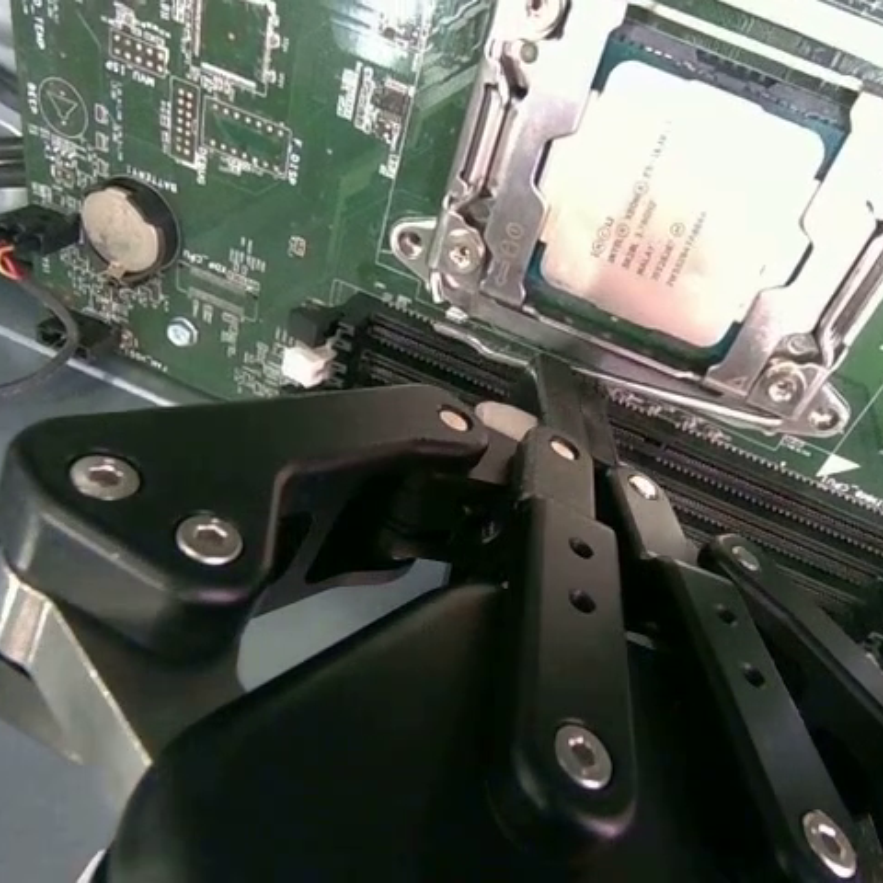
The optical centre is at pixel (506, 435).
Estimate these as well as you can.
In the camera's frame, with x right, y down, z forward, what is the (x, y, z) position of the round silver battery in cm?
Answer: (-8.8, -4.8, 16.6)
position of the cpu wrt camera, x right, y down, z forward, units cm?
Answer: (3.3, -4.3, 12.9)
